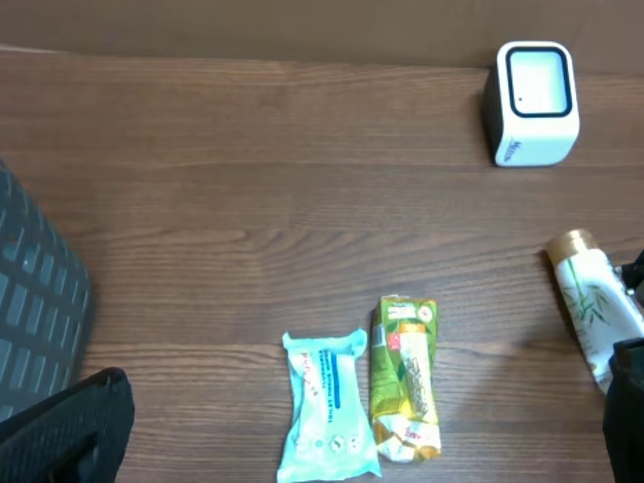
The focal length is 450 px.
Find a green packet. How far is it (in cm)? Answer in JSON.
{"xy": [406, 316], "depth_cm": 40.0}
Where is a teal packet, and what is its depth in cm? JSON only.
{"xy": [328, 454], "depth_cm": 36.6}
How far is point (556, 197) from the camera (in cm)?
52.1
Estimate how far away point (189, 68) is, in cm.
57.1
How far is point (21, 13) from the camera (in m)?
0.549
